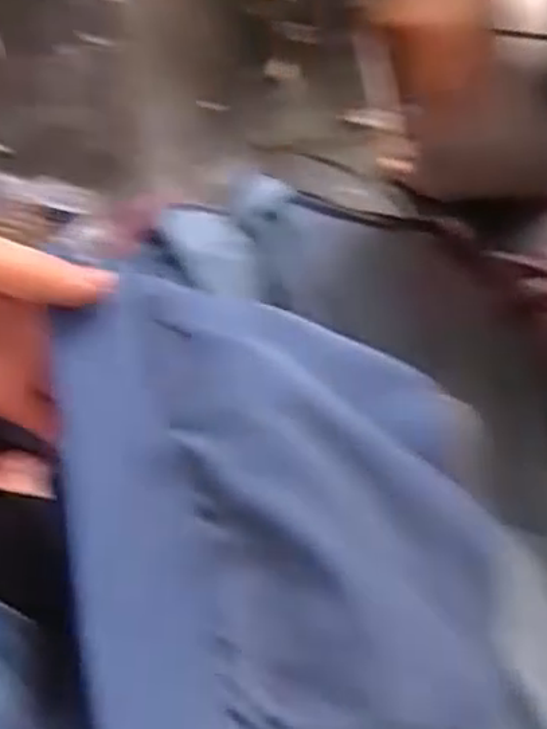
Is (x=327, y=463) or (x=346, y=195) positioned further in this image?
(x=346, y=195)

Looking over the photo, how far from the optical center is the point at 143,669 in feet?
1.093

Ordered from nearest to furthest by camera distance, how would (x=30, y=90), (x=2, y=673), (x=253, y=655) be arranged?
1. (x=253, y=655)
2. (x=2, y=673)
3. (x=30, y=90)

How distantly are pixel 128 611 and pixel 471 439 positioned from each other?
189 millimetres

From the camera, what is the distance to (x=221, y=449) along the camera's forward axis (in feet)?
1.152

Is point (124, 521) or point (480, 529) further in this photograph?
point (480, 529)

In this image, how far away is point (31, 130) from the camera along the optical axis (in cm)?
103.5

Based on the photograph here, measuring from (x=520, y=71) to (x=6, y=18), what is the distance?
2.089ft

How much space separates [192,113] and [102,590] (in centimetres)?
81.6

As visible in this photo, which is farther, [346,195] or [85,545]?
[346,195]

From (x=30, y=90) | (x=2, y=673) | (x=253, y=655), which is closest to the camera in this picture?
(x=253, y=655)

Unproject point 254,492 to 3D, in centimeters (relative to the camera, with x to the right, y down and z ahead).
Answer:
(-0.8, 4.7, 35.1)

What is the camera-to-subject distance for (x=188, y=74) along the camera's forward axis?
1.074 meters

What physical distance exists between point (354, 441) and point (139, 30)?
82.4 centimetres

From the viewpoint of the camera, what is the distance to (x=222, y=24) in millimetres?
1100

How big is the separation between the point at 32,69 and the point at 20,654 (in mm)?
800

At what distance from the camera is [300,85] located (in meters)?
1.112

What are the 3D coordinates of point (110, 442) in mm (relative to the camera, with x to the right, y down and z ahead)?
(-63, 30, 355)

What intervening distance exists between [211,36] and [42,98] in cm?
22.6

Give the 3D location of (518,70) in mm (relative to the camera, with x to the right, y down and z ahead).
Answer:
(183, -221, 684)

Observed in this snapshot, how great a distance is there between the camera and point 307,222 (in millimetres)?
862

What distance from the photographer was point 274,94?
110.2 cm

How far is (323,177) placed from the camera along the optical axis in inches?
42.36
